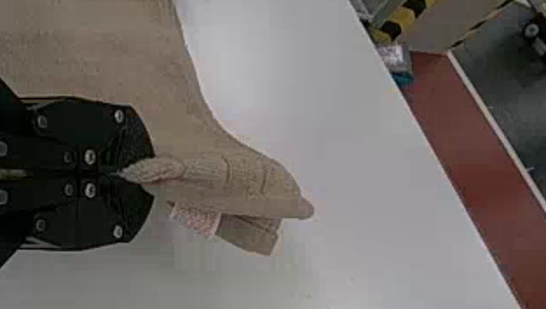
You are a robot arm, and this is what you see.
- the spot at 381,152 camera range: 17.1 inches
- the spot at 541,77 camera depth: 159.1 inches
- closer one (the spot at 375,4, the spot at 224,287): the spot at 224,287
